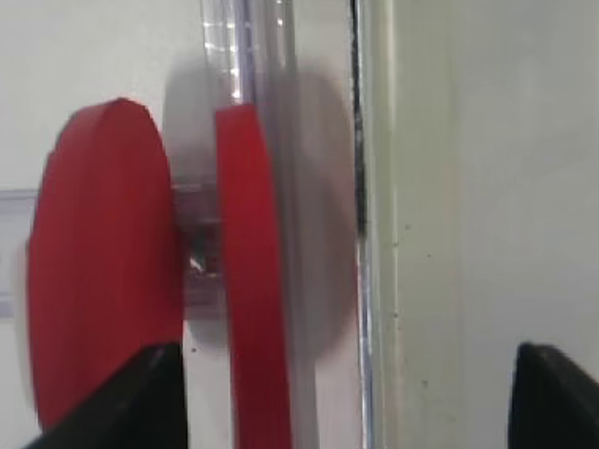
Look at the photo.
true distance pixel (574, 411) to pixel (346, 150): 11.5 cm
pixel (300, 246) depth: 20.5 cm
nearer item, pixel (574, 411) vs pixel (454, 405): Pixel (574, 411)
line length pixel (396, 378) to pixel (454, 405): 1.9 cm
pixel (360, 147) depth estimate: 19.7 cm
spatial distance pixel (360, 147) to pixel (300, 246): 3.1 cm
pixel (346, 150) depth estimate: 19.7 cm
